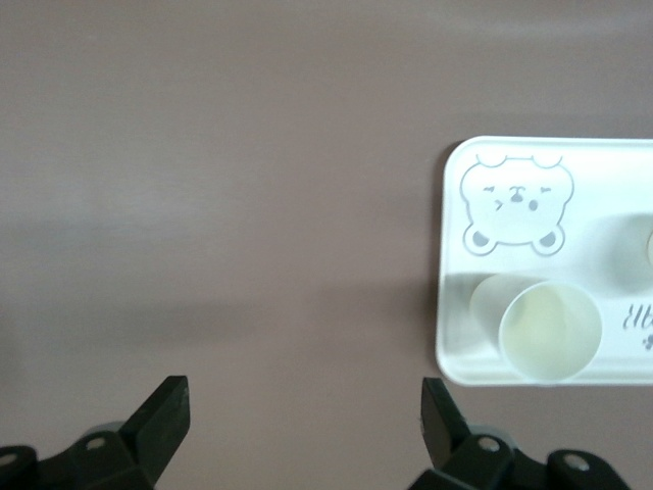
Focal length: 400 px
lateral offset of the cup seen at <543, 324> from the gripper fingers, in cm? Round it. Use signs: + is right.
20
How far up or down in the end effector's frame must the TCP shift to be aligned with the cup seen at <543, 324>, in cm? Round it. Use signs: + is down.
2
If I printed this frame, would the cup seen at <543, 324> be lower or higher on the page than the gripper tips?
Higher.
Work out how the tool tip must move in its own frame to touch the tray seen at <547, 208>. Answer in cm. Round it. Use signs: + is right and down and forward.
[21, -8, 20]
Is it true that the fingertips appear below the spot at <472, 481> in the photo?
No.
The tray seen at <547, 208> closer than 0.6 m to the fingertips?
Yes.
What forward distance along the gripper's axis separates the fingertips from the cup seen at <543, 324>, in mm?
185
